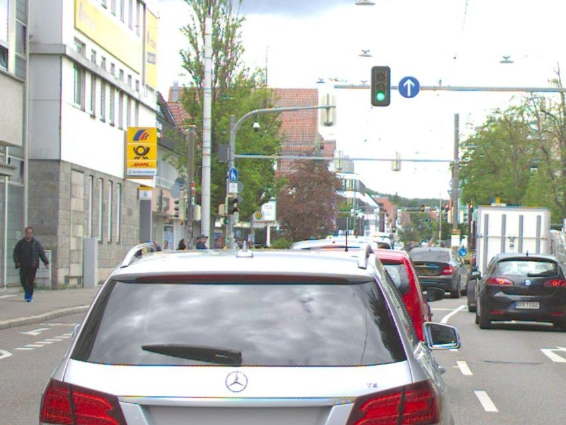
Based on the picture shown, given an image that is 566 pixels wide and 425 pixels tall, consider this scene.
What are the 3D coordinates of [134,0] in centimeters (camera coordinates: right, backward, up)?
(-481, -7340, 679)

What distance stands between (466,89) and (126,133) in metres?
16.0

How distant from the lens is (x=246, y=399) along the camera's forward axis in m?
8.96

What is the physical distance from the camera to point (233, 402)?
29.3 ft

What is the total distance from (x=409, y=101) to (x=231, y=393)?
49580mm

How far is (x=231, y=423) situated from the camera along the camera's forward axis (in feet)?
29.5

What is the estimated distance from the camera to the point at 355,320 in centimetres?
899

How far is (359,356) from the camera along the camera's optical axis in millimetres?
9010

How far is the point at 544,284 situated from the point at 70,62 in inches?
942

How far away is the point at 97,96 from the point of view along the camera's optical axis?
66.1m

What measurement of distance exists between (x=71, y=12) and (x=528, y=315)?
79.3ft

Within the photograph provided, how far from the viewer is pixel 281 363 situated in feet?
29.3

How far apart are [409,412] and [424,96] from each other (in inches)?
1959

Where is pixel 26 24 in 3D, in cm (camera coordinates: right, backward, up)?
(-610, -5410, 445)

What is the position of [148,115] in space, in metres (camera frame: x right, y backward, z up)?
(-4.62, -77.96, 3.32)

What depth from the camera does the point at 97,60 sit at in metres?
64.5

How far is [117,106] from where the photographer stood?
6896 cm

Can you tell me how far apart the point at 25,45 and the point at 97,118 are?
10000 mm
